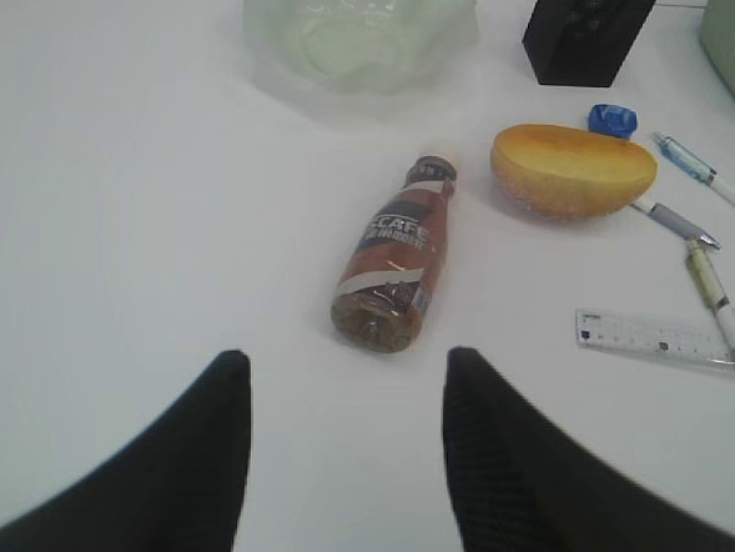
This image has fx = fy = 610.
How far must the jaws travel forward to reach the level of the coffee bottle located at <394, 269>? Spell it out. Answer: Twenty-three centimetres.
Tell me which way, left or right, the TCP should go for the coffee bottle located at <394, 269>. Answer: Right.
